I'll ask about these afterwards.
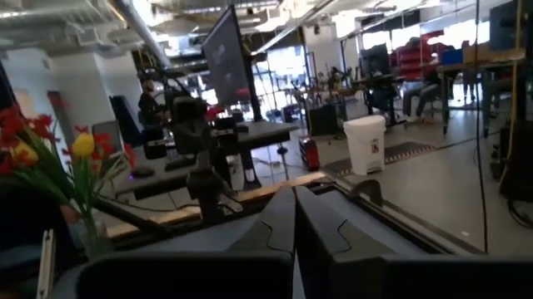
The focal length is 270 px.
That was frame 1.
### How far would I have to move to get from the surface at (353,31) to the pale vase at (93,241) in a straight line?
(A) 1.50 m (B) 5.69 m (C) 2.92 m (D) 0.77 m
B

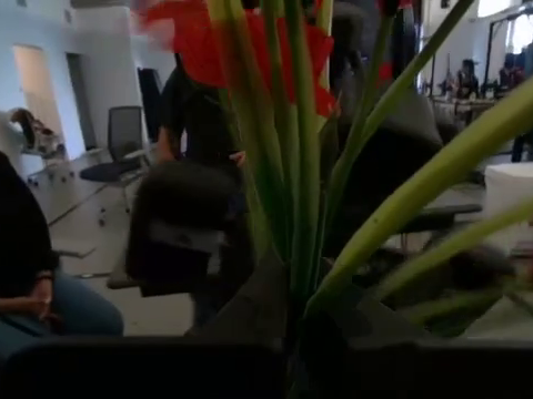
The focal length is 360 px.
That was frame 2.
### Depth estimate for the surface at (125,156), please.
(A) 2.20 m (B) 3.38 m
B

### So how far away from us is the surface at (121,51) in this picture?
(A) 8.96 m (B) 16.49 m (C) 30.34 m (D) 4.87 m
D

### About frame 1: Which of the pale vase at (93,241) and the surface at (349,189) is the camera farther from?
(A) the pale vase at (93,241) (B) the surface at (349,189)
B

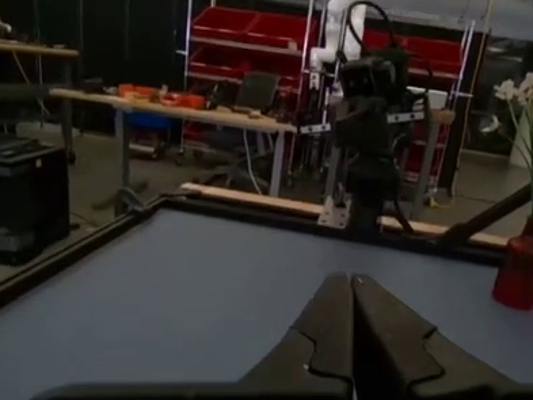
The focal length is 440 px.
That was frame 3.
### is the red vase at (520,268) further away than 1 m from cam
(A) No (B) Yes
A

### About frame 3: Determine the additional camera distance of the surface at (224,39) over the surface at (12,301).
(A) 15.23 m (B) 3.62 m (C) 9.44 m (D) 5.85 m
B

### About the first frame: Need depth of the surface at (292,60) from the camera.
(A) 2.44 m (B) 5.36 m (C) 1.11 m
B

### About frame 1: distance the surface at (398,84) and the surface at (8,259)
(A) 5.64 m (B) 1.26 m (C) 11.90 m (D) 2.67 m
A

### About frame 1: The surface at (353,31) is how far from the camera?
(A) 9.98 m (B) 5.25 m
B

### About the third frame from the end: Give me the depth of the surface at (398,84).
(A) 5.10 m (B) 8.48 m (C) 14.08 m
A

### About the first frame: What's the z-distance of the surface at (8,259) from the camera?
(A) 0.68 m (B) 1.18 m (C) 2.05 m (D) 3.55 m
A

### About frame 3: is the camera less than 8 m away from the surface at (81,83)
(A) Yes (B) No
A

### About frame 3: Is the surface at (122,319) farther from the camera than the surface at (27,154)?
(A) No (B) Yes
A

